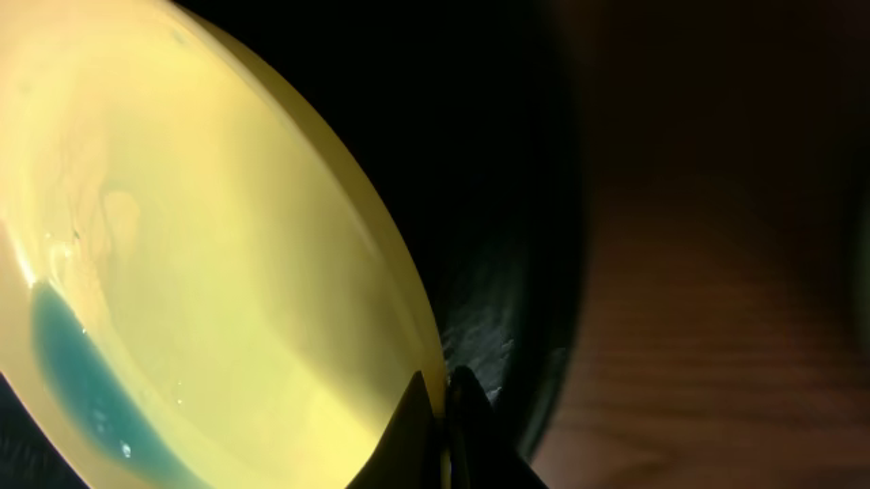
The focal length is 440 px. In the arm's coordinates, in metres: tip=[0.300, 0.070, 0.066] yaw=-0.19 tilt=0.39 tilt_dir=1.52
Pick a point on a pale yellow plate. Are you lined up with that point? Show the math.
Pale yellow plate: at (219, 334)
Going straight down, the gripper lands at: (442, 325)
Offset right in the picture ≈ -0.053 m
Offset up in the picture ≈ 0.010 m, ignoring height (the point only appears below the landing spot because of the viewpoint)
Picture right, in the arm's axes = (cos(yaw), sin(yaw)) = (cos(-0.19), sin(-0.19)) = (0.982, -0.189)
Picture up, in the arm's axes = (-sin(yaw), cos(yaw)) = (0.189, 0.982)
Move = offset right × picture right + offset up × picture up = -0.053 × (0.982, -0.189) + 0.010 × (0.189, 0.982) = (-0.050, 0.020) m
Goal = tip + move = (0.300, 0.070) + (-0.050, 0.020) = (0.250, 0.090) m
Length of the move = √((-0.050)² + 0.020²) = 0.054 m
Lined up (within 0.02 m)? 0.054 ≥ 0.02, so no
